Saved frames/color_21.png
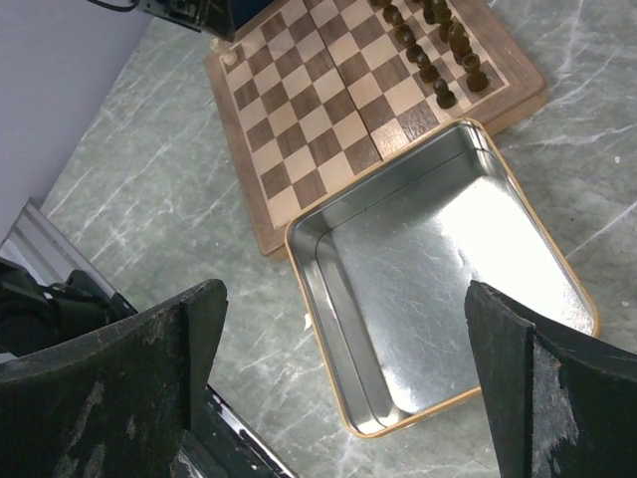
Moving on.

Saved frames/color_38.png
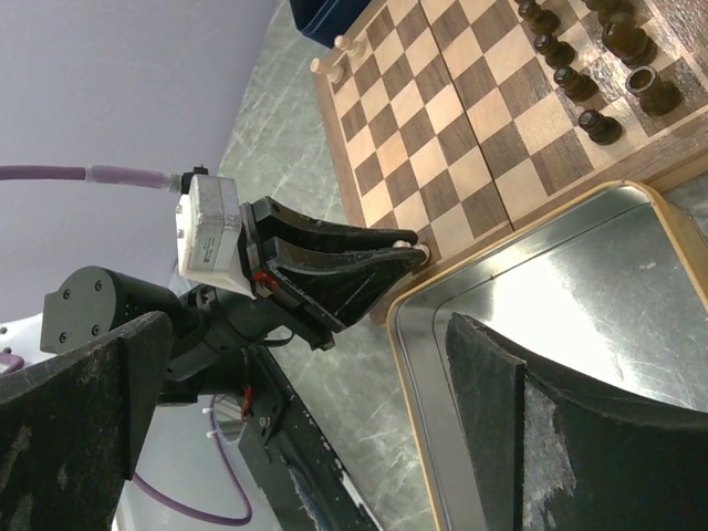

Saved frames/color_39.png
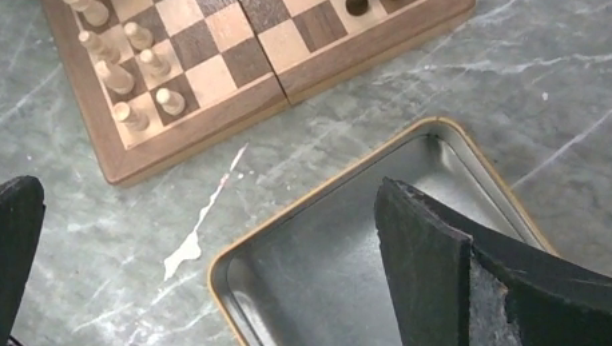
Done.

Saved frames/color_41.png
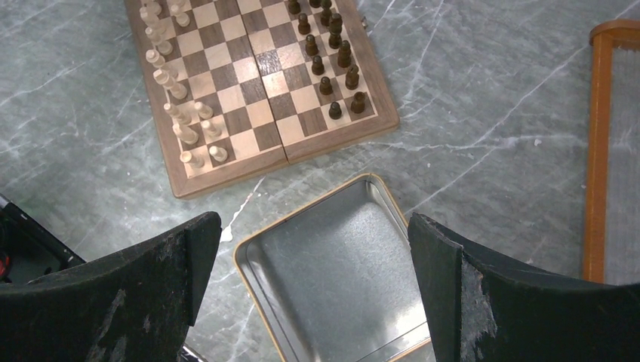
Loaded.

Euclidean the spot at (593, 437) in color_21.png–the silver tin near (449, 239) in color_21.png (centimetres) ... 30
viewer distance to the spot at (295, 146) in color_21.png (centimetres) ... 43
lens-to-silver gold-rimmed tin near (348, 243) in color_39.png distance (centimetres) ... 41
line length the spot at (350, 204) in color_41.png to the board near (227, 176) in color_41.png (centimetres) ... 15
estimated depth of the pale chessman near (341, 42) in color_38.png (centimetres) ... 44
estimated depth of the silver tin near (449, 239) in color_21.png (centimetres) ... 35
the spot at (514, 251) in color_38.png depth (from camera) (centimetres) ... 31
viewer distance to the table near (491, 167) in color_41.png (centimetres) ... 41
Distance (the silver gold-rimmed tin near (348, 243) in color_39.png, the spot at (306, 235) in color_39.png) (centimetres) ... 3
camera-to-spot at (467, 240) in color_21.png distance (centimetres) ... 34
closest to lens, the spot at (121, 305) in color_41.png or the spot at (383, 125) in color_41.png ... spot at (121, 305) in color_41.png
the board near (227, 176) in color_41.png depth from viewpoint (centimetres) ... 39
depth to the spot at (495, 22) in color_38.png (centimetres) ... 34
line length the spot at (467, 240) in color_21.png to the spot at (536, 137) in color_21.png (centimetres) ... 10
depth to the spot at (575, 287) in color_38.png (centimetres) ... 30
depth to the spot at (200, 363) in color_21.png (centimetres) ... 13
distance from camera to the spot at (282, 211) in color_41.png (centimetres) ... 41
